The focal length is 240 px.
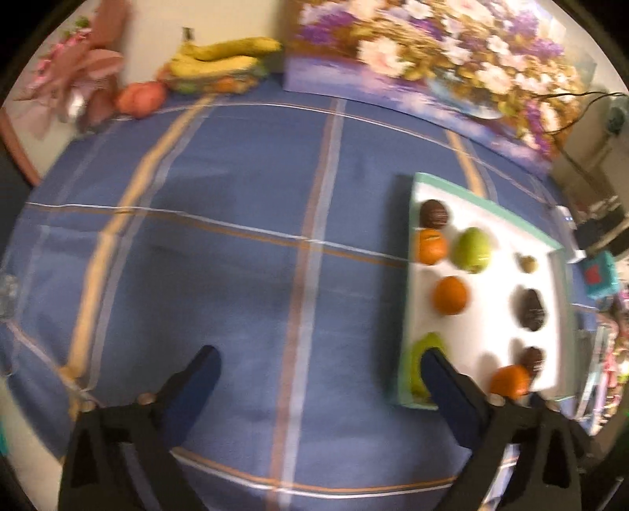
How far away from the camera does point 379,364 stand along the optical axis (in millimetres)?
183

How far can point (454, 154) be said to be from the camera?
0.976 ft

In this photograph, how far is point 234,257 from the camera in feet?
0.66

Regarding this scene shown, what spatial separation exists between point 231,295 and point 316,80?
0.36 m

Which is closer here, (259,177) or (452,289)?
(452,289)

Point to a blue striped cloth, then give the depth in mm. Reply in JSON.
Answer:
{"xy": [235, 275], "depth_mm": 195}

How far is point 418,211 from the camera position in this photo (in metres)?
0.22

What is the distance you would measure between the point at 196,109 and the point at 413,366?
436mm

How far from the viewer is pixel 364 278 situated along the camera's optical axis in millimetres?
208

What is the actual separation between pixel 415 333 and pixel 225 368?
0.16 metres

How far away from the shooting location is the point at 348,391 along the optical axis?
17.2 cm

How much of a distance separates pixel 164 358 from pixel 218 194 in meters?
0.16

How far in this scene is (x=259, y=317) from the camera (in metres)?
0.18

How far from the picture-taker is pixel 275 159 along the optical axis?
24.6 centimetres

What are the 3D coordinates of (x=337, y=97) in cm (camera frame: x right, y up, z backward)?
(3.2, 29.9, -32.2)

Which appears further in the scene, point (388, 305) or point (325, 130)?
point (325, 130)

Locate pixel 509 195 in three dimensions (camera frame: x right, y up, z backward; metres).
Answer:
(0.316, 0.133, -0.289)

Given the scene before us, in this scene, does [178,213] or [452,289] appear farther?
[178,213]
